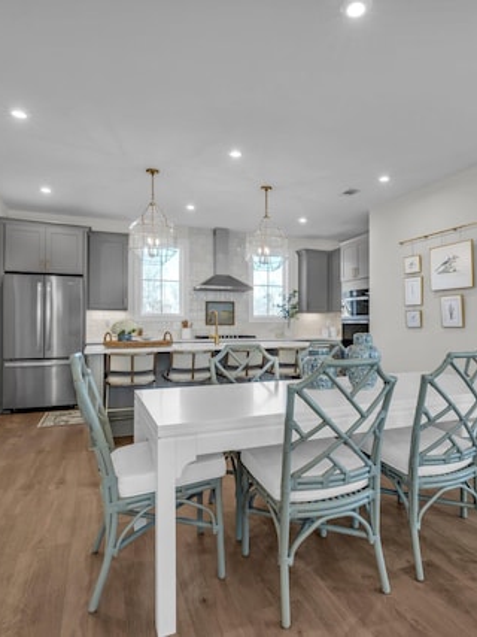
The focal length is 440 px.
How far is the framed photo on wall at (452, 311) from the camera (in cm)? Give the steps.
Opposite edges: (453, 294), (453, 328)
Real size ≈ 34.9 cm
Size in pixels = 328 − 294 = 34 px
Distance from the camera = focal length × real size ÷ size in pixels = 440 × 34.9 ÷ 34 = 451.6 cm
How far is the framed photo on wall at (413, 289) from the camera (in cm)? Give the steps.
Opposite edges: (413, 276), (413, 306)
Real size ≈ 34.6 cm
Size in pixels = 306 − 276 = 30 px
Distance from the camera = focal length × real size ÷ size in pixels = 440 × 34.6 ÷ 30 = 507.5 cm
